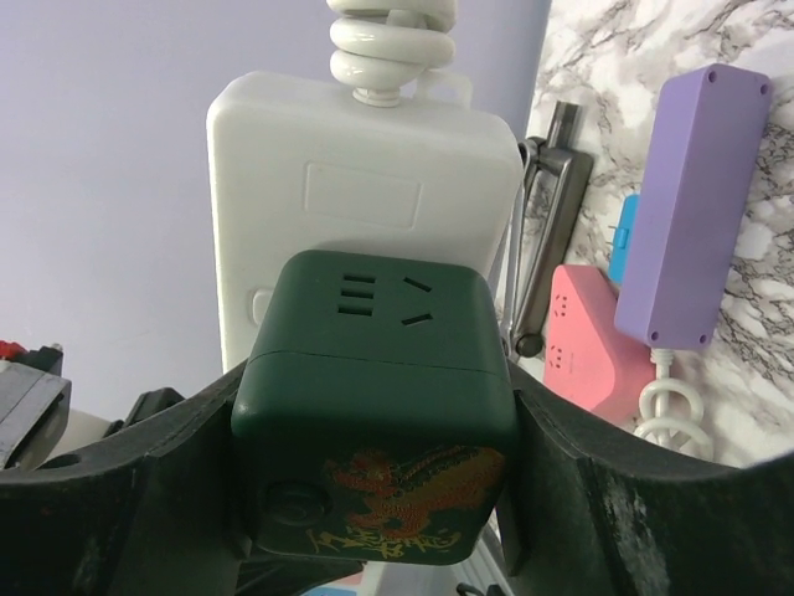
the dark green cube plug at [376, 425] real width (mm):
53
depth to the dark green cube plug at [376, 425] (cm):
8.9
